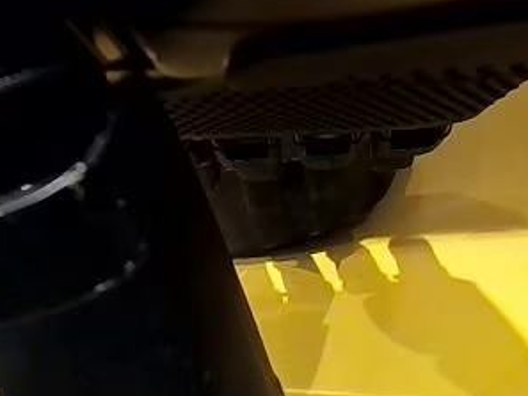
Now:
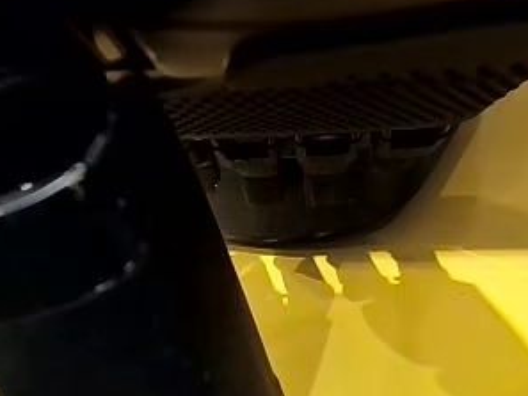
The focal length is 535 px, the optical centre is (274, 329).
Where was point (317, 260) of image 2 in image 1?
moved
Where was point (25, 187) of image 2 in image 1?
on the gripper
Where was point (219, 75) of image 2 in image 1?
on the gripper
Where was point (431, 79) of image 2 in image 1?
on the gripper
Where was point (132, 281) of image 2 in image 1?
on the gripper
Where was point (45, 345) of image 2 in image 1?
on the gripper
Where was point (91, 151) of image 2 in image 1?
on the gripper
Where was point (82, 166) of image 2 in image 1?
on the gripper
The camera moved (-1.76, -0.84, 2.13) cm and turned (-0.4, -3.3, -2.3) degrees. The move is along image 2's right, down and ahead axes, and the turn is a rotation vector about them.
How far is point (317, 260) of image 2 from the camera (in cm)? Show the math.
Match in image 1: it moved, so can't triangulate
Depth by eye: about 17.6 cm
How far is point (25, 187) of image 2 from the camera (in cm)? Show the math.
Match in image 1: it moves with the camera, so can't triangulate
Depth by eye: about 5.3 cm
